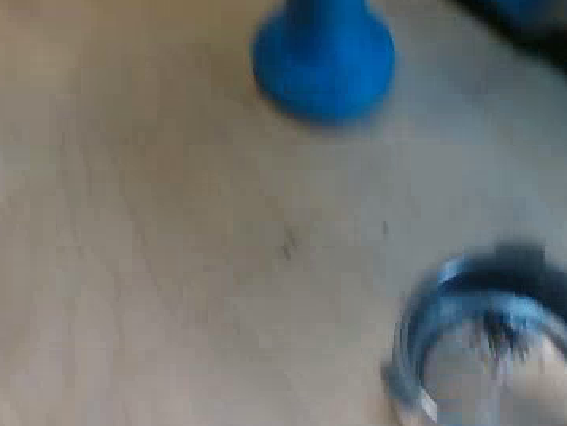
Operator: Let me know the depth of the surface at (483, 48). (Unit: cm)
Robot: Estimated at 36.6 cm.
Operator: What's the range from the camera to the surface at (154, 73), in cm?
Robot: It's about 35.9 cm away.
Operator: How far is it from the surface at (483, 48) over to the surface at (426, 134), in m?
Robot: My estimate is 0.046 m.
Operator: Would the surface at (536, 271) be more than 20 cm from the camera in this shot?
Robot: Yes.
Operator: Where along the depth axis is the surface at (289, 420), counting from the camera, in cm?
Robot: The camera is 28.6 cm from the surface at (289, 420).
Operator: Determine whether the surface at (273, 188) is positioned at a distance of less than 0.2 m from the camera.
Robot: No.
